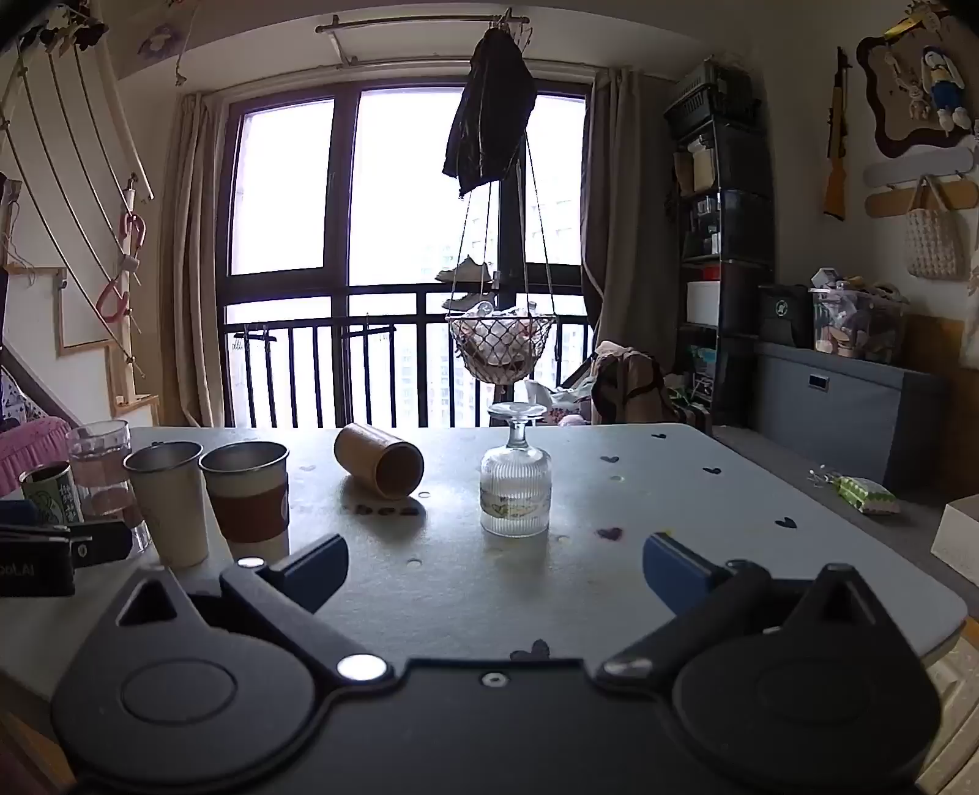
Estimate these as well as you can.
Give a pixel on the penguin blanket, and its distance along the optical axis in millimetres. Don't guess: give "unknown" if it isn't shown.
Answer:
unknown
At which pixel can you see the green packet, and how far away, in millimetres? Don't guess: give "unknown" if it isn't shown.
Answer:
column 865, row 494, 806 millimeters
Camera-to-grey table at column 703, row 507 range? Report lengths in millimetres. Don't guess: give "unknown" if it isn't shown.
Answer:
Roughly 481 millimeters.
